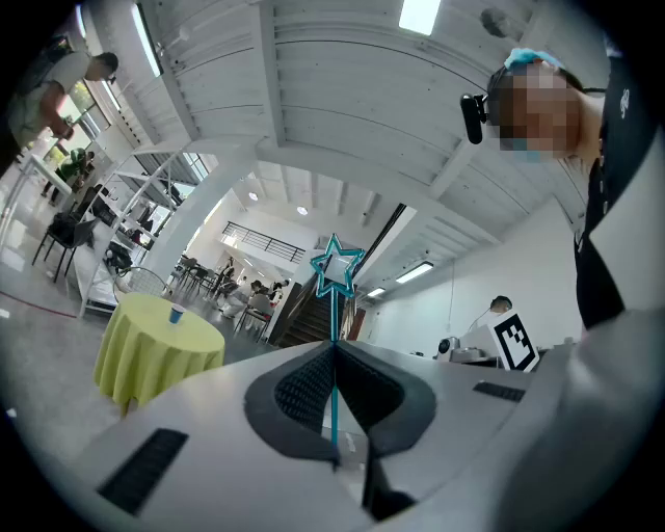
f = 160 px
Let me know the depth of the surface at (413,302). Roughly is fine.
Roughly 3.4 metres from the viewpoint.

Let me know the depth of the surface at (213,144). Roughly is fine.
1.7 metres, roughly.

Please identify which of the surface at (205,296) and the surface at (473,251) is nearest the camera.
It looks like the surface at (473,251) is nearer.

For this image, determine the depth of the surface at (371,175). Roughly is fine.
Somewhere near 1.6 metres.

